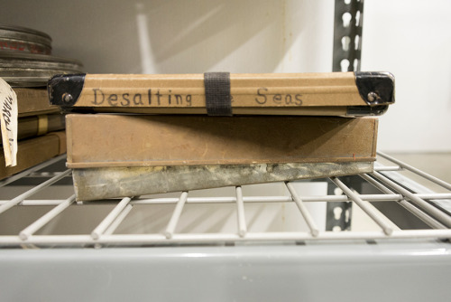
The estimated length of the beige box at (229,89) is 33 cm.
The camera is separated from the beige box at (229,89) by 36 cm.
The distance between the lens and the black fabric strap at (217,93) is 37 cm.
